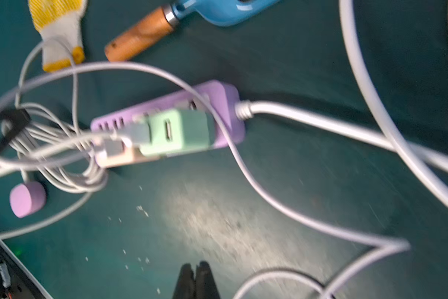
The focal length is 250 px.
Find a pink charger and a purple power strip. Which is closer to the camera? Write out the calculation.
Pink charger: at (27, 197), depth ≈ 36.1 cm
Purple power strip: at (223, 95), depth ≈ 19.5 cm
Comparison: 19.5 < 36.1
Answer: purple power strip
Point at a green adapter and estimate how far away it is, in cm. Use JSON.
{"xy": [180, 129], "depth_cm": 16.5}
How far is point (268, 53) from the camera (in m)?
0.21
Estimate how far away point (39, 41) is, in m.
0.36
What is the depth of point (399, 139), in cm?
14.0
